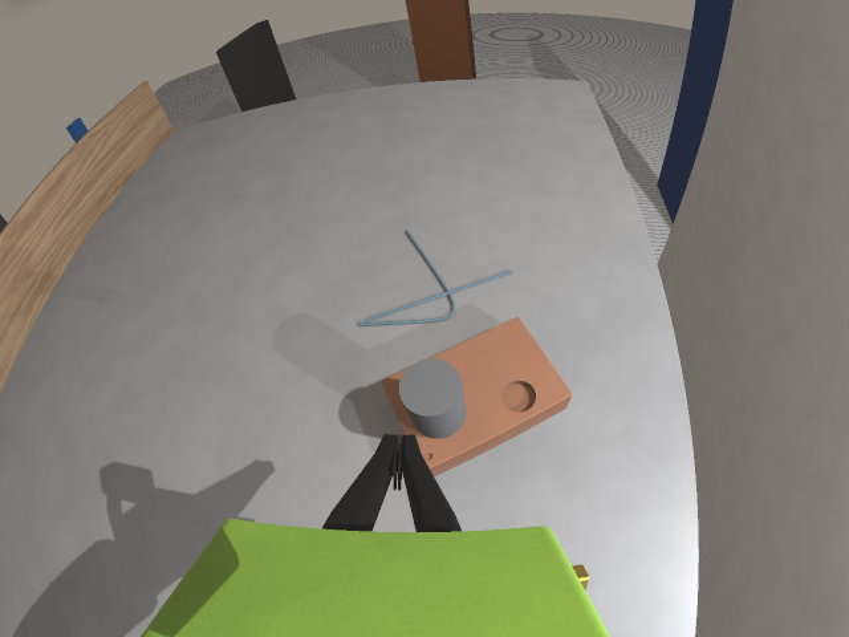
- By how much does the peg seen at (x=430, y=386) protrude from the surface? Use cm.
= 5.2
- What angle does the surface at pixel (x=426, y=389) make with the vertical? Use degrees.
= 90
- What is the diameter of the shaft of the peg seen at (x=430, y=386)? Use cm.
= 4.5
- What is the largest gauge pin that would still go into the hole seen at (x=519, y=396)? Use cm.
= 2.8
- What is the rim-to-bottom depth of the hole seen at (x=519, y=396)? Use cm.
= 0.7
